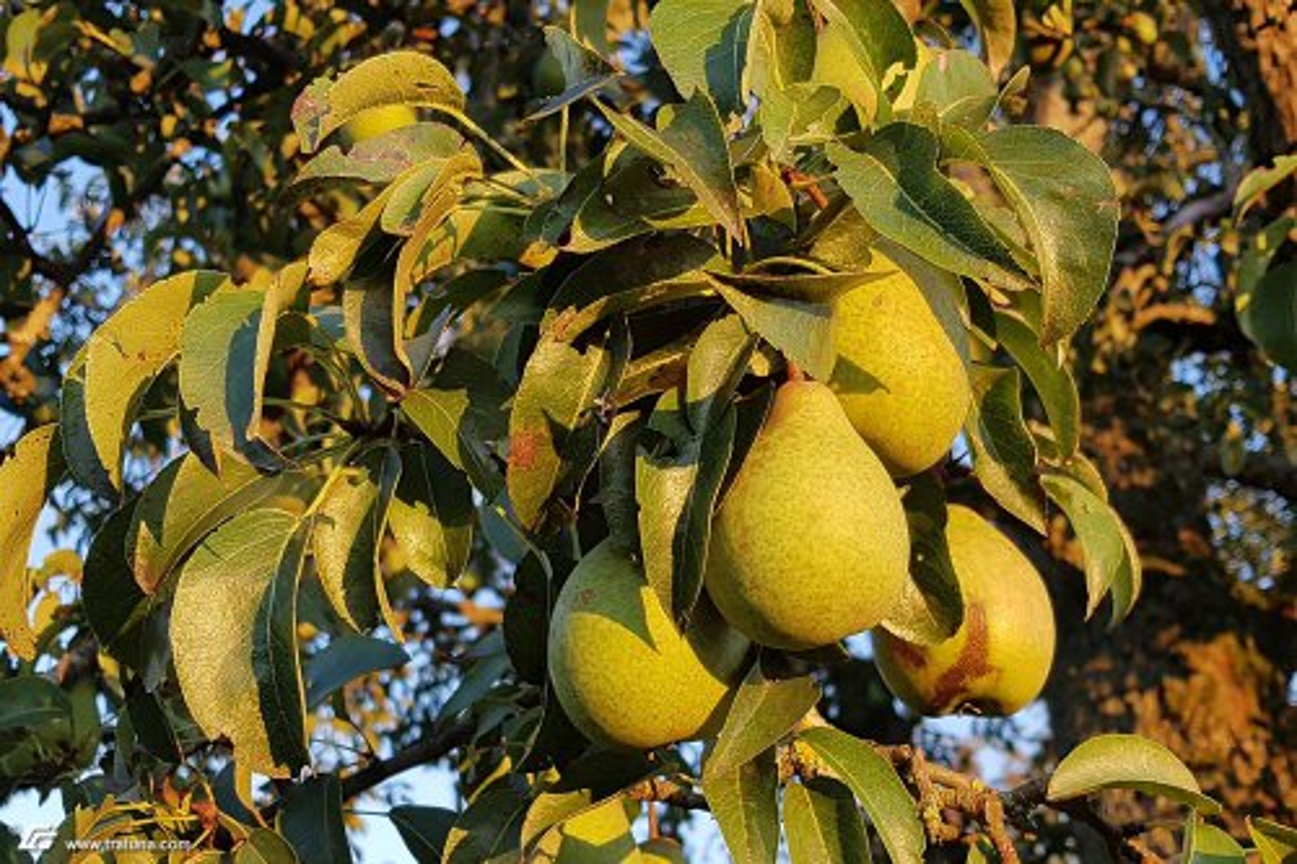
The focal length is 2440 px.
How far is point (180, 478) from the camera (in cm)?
90.5
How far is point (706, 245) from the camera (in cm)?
84.2
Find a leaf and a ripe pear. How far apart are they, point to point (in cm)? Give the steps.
Leaf: at (242, 639), depth ≈ 87.7 cm
Ripe pear: at (808, 530), depth ≈ 79.8 cm
Gap across the image ≈ 20.2 cm
Depth gap = 87.7 - 79.8 = 7.9 cm
Total distance = sqrt(gap across the image^2 + depth gap^2) = sqrt(20.2^2 + 7.9^2) = 21.7 cm
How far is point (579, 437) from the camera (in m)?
0.862
